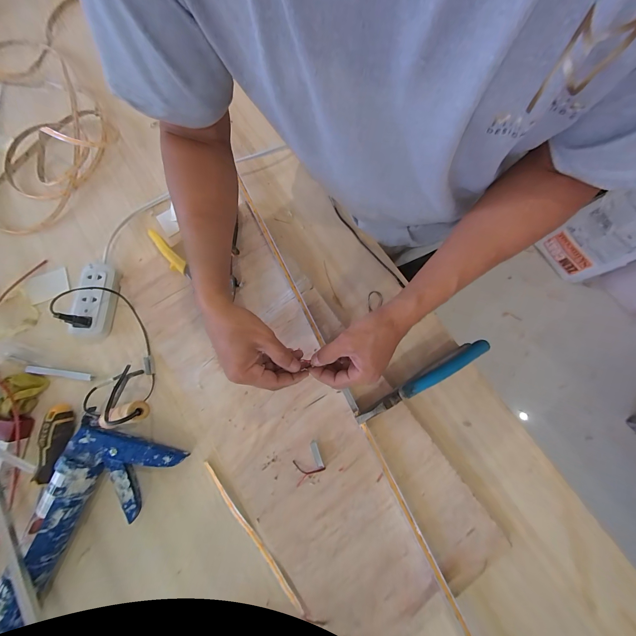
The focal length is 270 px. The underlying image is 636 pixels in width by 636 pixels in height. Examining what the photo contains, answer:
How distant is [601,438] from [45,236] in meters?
1.807

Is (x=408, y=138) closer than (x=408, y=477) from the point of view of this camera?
Yes

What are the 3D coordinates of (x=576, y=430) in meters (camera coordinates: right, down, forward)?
(1.019, 0.443, 1.077)

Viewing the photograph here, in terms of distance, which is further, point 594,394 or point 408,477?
point 594,394

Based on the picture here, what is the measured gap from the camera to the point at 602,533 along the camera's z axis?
1.160 ft

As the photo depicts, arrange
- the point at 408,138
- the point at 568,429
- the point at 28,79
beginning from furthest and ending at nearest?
the point at 568,429 > the point at 28,79 > the point at 408,138

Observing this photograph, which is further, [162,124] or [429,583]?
[429,583]

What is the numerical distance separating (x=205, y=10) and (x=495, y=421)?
0.531 meters

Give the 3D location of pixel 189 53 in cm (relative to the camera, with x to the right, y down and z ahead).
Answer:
(-10.9, -22.6, 23.3)

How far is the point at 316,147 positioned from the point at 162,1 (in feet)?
0.481

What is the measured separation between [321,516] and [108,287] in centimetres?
47.3

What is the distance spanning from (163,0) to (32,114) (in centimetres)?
58.6

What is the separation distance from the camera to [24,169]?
0.512m

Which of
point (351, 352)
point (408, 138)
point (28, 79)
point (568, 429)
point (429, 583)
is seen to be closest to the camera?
point (408, 138)

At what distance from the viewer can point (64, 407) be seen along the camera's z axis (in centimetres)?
40.3

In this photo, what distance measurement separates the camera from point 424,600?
13.28 inches

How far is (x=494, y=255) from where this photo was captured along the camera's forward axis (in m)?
0.282

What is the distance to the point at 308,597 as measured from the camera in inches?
13.43

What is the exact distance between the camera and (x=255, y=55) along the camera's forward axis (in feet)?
0.677

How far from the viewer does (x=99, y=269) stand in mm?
447

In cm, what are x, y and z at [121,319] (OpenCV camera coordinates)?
(-32.5, 0.2, 45.1)

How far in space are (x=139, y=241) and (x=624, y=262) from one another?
5.034 ft

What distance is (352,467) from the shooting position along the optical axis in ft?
1.236
